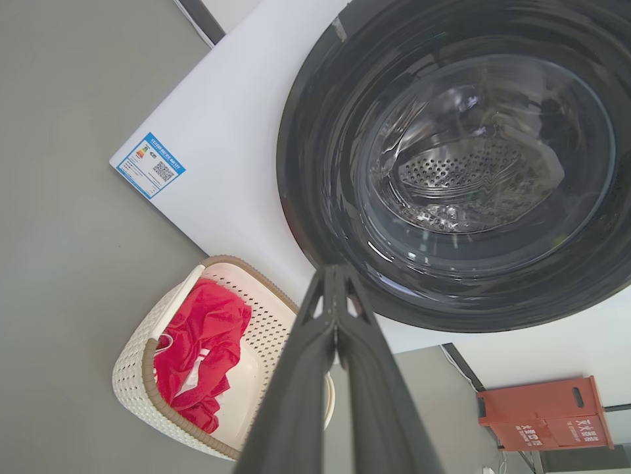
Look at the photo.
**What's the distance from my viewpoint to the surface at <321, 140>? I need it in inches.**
15.5 in.

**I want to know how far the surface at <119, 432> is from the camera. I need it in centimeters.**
44.0 cm.

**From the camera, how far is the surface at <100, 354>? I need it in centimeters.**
45.4 cm.

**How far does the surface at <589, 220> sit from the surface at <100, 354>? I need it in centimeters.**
67.2 cm.

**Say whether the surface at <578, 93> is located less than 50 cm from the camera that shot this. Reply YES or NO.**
YES.

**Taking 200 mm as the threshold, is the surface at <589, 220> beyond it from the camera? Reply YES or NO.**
YES.

